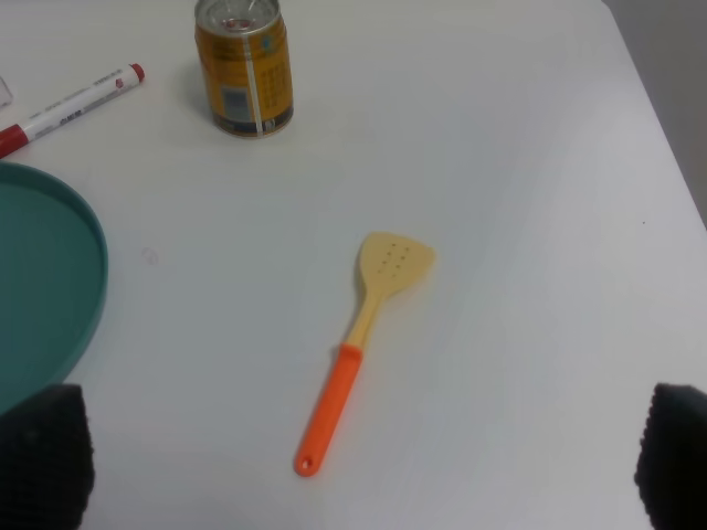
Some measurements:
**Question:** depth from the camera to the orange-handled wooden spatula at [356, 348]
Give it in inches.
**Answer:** 15.5

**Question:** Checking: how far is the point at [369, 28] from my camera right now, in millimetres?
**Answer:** 615

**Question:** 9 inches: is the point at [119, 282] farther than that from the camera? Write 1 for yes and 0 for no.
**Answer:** 1

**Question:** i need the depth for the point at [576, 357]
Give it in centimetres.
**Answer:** 40.9

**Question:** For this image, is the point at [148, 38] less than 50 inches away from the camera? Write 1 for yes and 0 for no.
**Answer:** 1

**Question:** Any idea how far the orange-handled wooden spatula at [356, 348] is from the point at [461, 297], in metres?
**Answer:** 0.085

